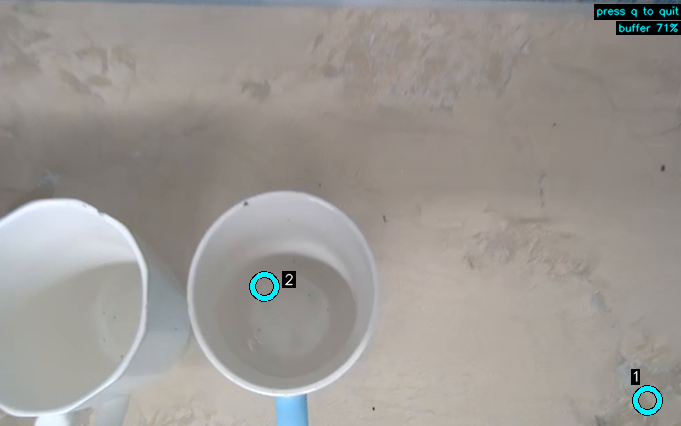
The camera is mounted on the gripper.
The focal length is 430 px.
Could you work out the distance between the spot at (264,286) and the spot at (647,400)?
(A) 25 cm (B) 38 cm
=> (A)
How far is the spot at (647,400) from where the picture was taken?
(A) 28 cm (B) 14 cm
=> (A)
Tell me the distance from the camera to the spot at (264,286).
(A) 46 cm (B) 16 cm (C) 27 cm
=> (C)
